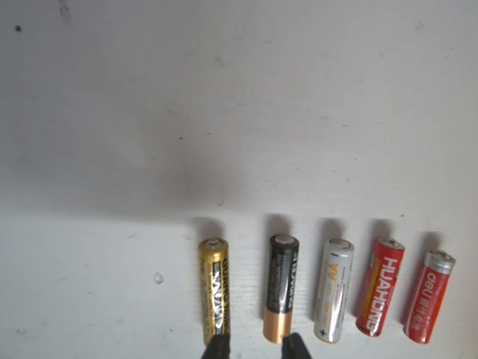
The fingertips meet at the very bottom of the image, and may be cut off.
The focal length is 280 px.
* **sideways and up-down fingertip shift to the red battery located at (x=386, y=250):** right: 6 cm, then up: 0 cm
* **the red battery located at (x=386, y=250) offset from fingertips along pointing direction:** 5 cm
* **sideways and up-down fingertip shift to the gold battery located at (x=213, y=248):** left: 2 cm, then up: 1 cm
* **depth to the gold battery located at (x=213, y=248):** 12 cm
